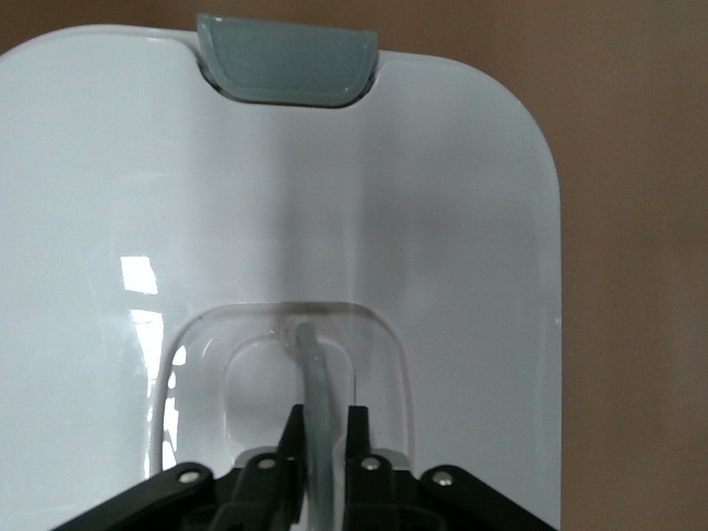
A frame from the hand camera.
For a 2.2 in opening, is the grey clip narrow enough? Yes
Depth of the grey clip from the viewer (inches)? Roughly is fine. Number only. 6
